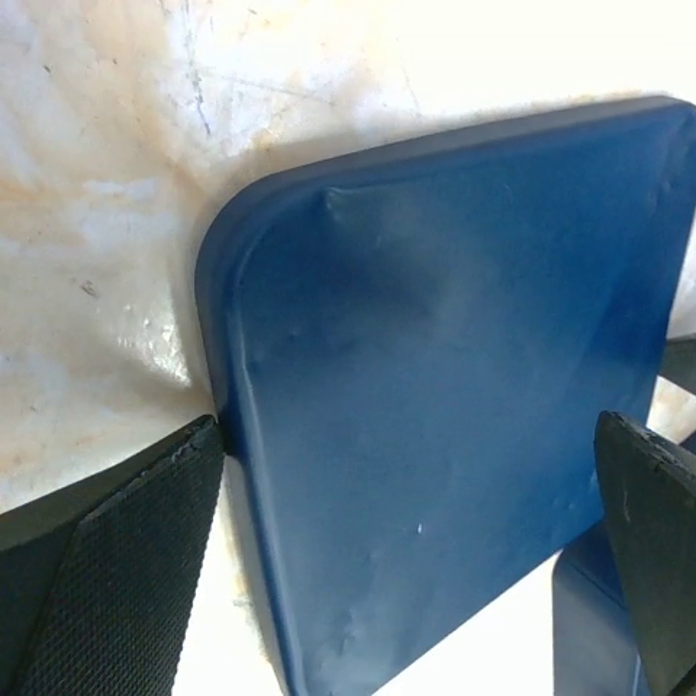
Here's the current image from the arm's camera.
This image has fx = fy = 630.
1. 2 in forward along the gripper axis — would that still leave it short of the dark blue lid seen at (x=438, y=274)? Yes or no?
no
